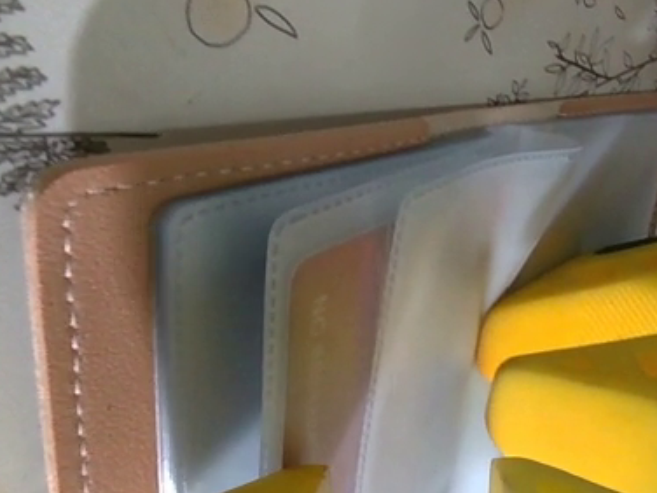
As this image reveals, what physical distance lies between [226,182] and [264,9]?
2.2 centimetres

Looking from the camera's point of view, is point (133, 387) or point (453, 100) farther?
point (453, 100)

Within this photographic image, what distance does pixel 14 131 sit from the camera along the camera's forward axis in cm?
7.2

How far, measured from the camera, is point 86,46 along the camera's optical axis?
0.243 feet

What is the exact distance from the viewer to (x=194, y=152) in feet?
0.28

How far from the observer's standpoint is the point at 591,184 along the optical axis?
152 millimetres

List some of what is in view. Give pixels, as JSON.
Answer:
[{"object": "clear sleeve", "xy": [439, 298]}]

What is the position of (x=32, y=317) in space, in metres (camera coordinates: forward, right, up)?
(0.081, -0.033, -0.008)

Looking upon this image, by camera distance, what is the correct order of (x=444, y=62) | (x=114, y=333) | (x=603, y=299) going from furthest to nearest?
(x=603, y=299)
(x=444, y=62)
(x=114, y=333)

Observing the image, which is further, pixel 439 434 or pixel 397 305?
pixel 439 434

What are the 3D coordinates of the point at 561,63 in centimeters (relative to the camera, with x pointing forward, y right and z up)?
(13.2, 4.7, 3.6)

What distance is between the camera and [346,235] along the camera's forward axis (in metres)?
0.10

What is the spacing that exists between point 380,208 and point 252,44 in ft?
0.10

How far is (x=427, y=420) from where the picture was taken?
0.14 meters

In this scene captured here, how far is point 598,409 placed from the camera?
99mm

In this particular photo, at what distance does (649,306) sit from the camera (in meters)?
0.13

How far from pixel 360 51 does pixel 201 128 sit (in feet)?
0.09

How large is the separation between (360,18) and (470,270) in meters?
0.06
